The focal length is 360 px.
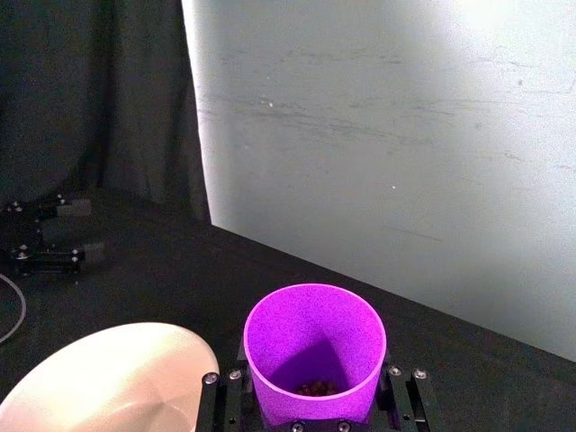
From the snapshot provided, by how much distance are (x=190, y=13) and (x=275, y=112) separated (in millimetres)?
365

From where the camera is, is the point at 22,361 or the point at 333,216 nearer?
the point at 22,361

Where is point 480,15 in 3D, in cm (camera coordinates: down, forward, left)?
(-31.5, 55.0, -30.2)

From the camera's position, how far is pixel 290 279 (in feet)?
1.581

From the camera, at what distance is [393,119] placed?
26.77 inches

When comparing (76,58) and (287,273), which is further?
(76,58)

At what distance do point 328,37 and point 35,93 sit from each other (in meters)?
0.617

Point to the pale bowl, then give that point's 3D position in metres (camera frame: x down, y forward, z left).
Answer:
(136, 332), at (0.094, 0.287, 0.123)

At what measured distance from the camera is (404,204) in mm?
722

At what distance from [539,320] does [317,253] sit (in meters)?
0.477

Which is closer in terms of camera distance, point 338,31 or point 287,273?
point 287,273

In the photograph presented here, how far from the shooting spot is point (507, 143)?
581mm

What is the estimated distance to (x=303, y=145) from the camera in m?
0.825

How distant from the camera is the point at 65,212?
0.403 meters

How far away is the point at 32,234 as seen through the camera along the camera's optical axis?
360 mm

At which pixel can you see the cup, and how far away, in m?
(314, 336), 0.166 m

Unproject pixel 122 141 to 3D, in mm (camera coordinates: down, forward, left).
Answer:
(-189, 892, 416)

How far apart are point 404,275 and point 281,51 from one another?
56.5cm

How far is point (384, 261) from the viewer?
0.794m
